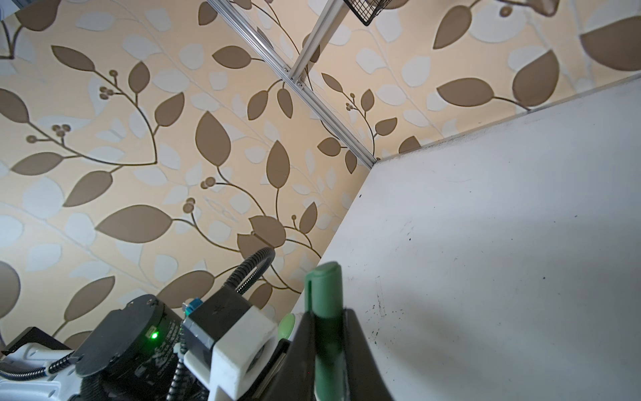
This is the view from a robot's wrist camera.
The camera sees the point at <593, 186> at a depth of 288 millimeters.
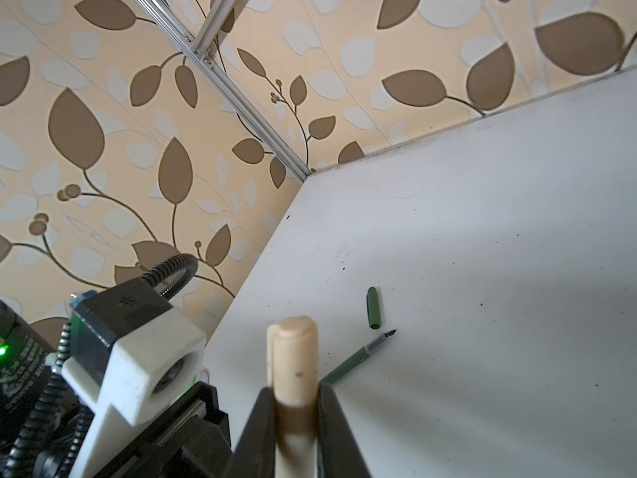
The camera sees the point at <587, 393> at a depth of 241 millimeters.
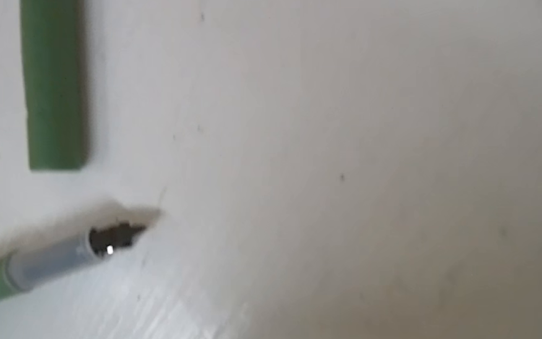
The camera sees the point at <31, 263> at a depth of 100 millimeters.
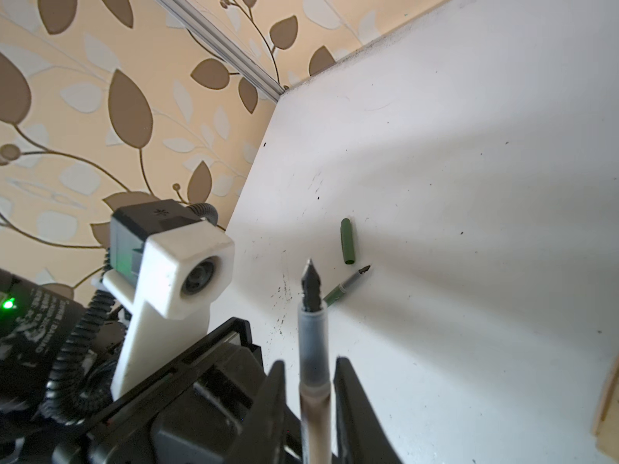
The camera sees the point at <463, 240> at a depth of 235 millimeters.
